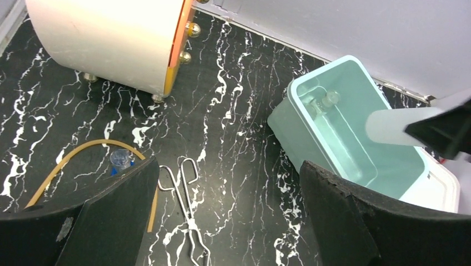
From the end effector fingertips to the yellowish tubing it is 36 cm.
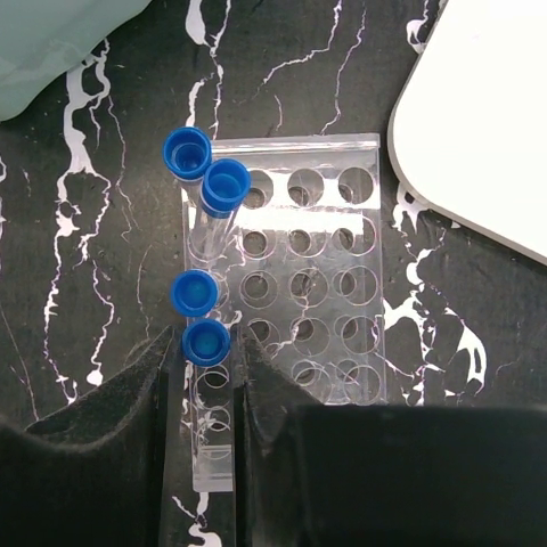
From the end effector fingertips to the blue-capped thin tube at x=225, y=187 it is 4 cm.
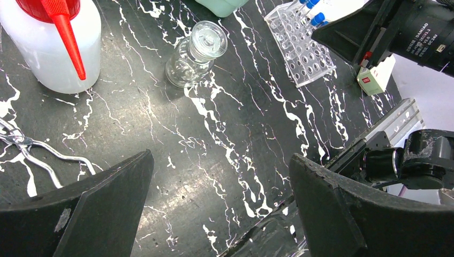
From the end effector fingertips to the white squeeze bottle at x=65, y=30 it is 11 cm.
